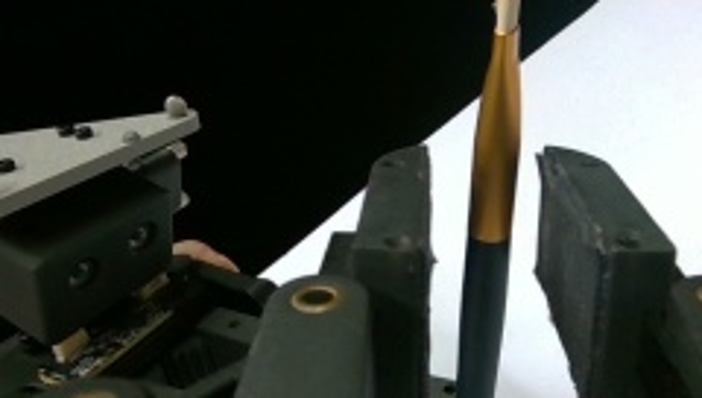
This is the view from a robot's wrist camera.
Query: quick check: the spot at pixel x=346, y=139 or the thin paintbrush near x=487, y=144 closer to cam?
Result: the thin paintbrush near x=487, y=144
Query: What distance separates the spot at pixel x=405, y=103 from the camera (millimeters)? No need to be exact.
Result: 1313 mm
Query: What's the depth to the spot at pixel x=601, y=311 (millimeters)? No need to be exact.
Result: 76 mm
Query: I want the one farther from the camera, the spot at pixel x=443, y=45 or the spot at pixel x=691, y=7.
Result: the spot at pixel x=443, y=45
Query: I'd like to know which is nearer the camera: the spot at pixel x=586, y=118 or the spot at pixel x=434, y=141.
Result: the spot at pixel x=586, y=118
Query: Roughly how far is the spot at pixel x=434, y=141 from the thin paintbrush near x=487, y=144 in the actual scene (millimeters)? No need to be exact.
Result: 425 mm
